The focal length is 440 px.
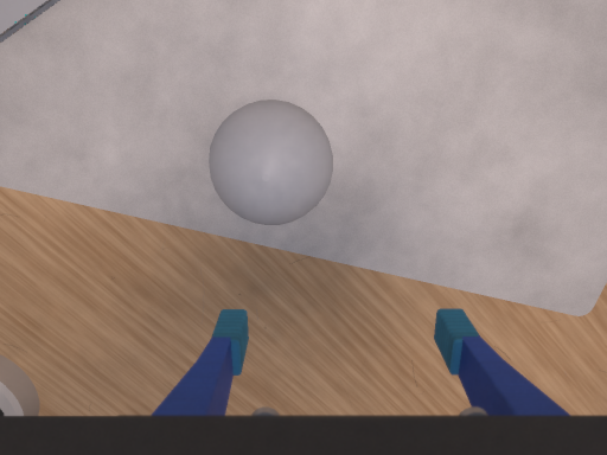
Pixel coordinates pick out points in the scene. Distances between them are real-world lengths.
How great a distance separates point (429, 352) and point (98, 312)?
0.782 ft

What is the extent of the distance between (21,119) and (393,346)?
284 millimetres

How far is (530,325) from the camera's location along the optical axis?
0.308 metres

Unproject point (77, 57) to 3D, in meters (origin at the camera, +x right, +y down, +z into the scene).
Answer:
(-0.130, -0.098, 0.252)

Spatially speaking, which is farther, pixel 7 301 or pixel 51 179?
pixel 7 301

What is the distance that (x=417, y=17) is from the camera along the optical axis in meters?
0.242

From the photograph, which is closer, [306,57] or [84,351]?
[306,57]

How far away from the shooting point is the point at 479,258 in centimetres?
29.0

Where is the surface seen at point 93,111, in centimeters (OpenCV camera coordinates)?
(-12.6, -6.9, 26.2)

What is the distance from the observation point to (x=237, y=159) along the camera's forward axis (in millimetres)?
207

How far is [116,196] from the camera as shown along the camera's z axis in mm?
279

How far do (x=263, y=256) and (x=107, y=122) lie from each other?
12.7 centimetres

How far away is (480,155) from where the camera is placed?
267mm

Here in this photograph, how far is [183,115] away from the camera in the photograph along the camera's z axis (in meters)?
0.262

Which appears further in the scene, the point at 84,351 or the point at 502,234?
the point at 84,351

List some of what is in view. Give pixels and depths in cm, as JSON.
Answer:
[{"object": "ball", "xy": [270, 162], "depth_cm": 20.4}]

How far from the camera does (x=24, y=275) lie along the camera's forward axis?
30.1 centimetres

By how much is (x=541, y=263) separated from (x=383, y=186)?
0.120 metres
